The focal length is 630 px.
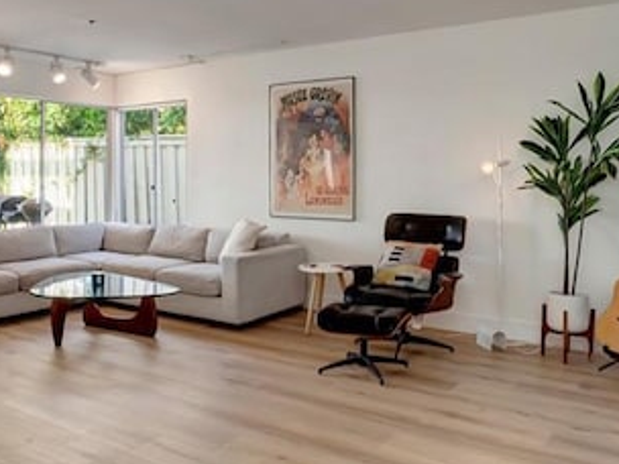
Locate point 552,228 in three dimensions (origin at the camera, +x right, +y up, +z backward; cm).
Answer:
(191, 3, -507)

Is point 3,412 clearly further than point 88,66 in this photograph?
No

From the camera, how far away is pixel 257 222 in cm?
654

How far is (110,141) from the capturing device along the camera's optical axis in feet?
25.8

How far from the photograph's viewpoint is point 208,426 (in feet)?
11.0

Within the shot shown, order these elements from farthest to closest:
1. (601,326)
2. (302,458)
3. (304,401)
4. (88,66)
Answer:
(88,66)
(601,326)
(304,401)
(302,458)

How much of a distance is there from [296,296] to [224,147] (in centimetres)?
189

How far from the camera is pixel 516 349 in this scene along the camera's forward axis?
16.3 ft

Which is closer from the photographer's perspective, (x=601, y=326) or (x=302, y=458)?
(x=302, y=458)

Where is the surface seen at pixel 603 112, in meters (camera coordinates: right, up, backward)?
(2.08, 0.85, -4.55)

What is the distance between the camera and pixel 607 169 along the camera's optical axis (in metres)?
4.65

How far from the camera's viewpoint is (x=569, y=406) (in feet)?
12.3

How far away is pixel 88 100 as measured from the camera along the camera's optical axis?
754 cm

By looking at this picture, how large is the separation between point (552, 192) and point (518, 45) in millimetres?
1273

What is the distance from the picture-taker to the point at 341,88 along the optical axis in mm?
5986

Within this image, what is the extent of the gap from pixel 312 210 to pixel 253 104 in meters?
1.35

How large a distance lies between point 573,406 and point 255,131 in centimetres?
412

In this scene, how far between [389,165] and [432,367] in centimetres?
204

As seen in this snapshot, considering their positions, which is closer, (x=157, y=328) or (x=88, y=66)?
(x=157, y=328)

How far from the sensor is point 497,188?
527 centimetres

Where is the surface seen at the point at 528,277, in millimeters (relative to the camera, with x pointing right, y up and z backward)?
(1761, -363, -5194)

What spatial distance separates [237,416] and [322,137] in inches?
131

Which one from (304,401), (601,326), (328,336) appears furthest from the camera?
(328,336)
